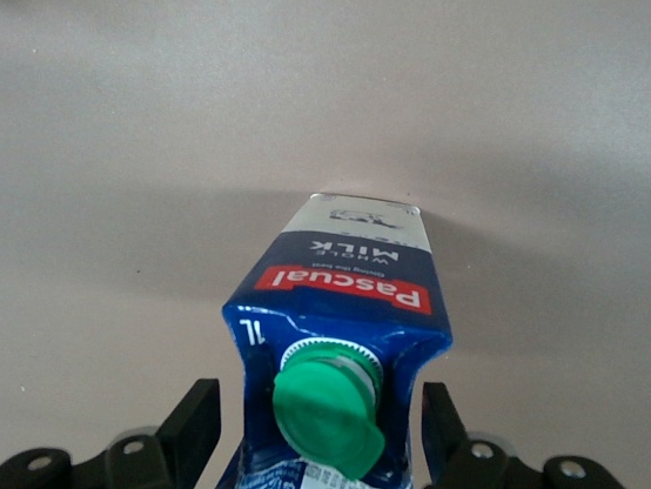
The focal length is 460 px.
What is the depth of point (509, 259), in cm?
31.9
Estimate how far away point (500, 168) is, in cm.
30.2
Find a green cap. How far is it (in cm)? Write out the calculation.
Location: (328, 384)
Endpoints: (323, 342), (331, 465)
Size in the image = √((331 − 323)² + (465 − 342)²) = 123 px
Actual size ≈ 3.4 cm
Distance = focal length × actual size / size in the image = 460 × 3.4 / 123 = 12.7 cm
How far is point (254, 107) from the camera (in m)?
0.301
